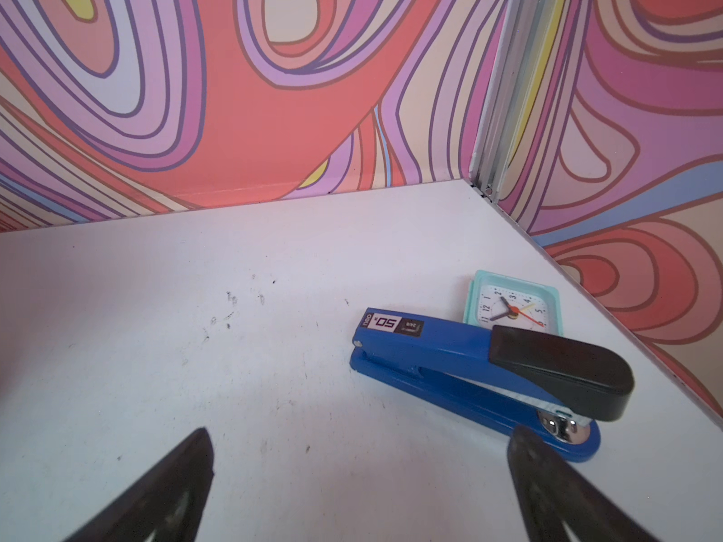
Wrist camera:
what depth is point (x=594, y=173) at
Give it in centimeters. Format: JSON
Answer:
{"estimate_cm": 30}
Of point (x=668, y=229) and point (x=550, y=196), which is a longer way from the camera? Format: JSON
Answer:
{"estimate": "point (x=550, y=196)"}
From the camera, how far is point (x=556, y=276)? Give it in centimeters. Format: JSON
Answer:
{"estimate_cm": 29}
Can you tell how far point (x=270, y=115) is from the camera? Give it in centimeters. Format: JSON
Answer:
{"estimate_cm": 37}
